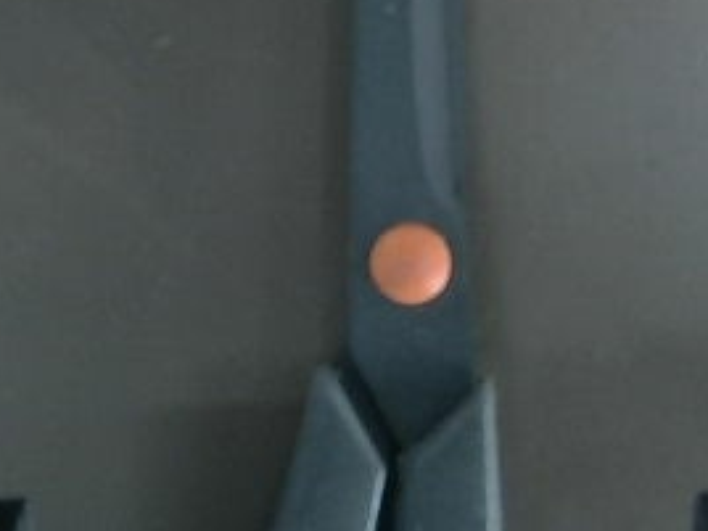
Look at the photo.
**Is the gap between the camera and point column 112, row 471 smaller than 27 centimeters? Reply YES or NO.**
YES

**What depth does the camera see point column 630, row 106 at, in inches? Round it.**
It's 6 inches away.

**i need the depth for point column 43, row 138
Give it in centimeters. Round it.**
Somewhere near 16 centimeters.

